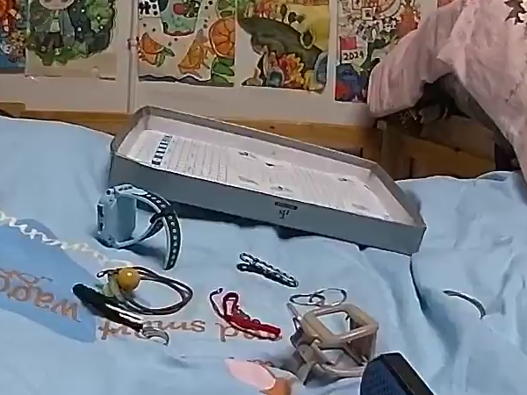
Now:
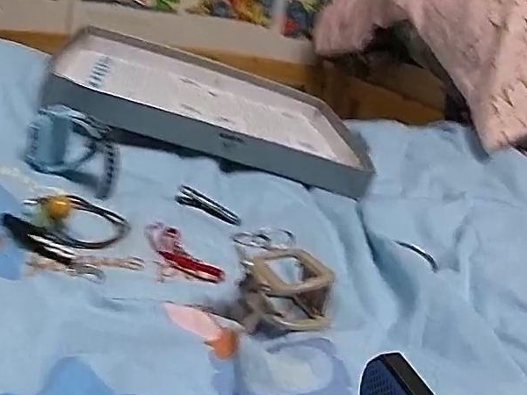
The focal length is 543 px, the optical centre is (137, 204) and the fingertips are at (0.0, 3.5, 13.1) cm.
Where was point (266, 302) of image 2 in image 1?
[318, 353]
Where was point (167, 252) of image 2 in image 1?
[228, 315]
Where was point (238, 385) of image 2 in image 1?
out of view
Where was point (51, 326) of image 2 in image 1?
[123, 382]
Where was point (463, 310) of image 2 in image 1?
[506, 350]
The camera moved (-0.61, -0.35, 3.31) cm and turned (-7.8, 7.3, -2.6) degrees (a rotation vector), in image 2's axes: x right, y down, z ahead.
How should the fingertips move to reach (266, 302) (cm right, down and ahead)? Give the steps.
Match in image 1: (318, 353)
Lens distortion: too large to triangulate
Depth: about 27.5 cm
Right of the camera: about 6.8 cm
Down from the camera: about 5.1 cm
Offset = (right, down, depth) - fingertips = (6.8, 5.1, 27.5) - (0.0, 3.5, 13.1) = (6.8, 1.6, 14.4) cm
Would closing now pinch that exact spot? no
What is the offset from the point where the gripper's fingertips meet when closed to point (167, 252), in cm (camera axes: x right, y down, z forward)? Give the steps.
Match in image 1: (228, 315)
Lens distortion: too large to triangulate
Depth: about 36.8 cm
Right of the camera = (x - centre x) * depth / focal length = (167 - 137) * 36.8 / 543 = 2.0 cm
Down from the camera = (y - centre y) * depth / focal length = (252 - 204) * 36.8 / 543 = 3.3 cm
Offset = (right, down, depth) - fingertips = (2.0, 3.3, 36.8) - (0.0, 3.5, 13.1) = (2.0, -0.2, 23.7) cm
Would closing now pinch that exact spot? no
